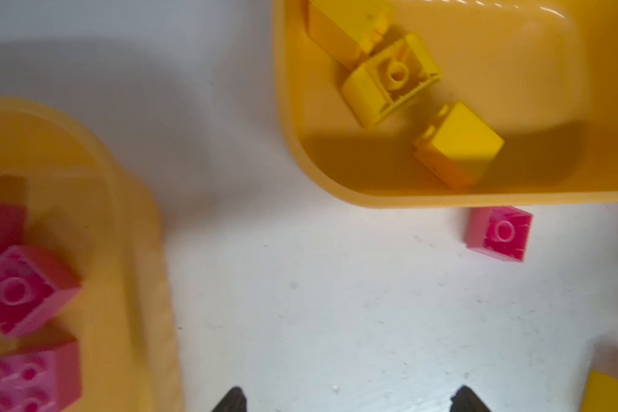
> To get rid of the yellow block at (458, 145) with a single half-width crop, which side should I cut away, right or left?
Right
> If one arm comes in from the left edge of the photo and another from the right, which arm is nearer to the yellow block at (458, 145), right or left?
Right
> To carry something from the dark pink square plastic brick at (31, 382) over to the small pink studded plastic cube at (498, 229), which direction in the camera image does the arm travel, left or right?
Right
> Suppose the picture is rotated 360 degrees. Which side of the gripper would the small pink studded plastic cube at (498, 229) then be on, left or right?
Right
